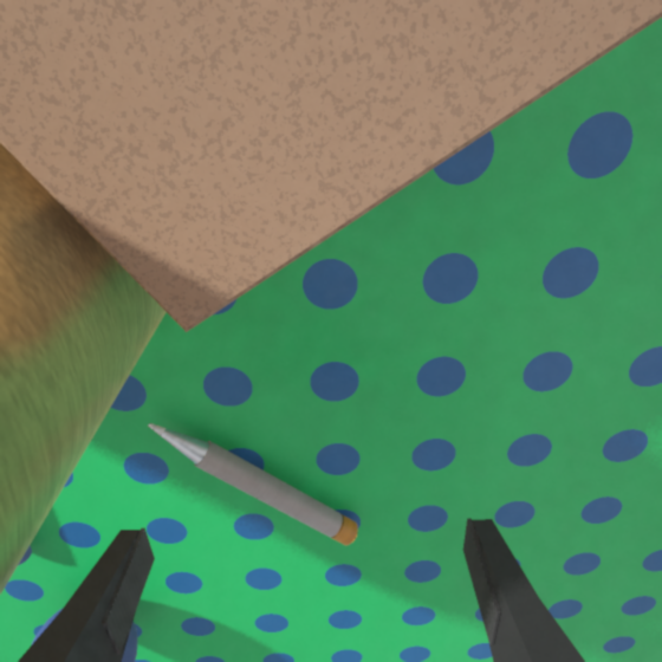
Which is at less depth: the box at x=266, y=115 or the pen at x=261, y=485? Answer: box
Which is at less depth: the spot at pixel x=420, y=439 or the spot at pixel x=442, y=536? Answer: spot at pixel x=420, y=439
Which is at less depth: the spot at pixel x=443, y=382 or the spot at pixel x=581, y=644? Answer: spot at pixel x=443, y=382
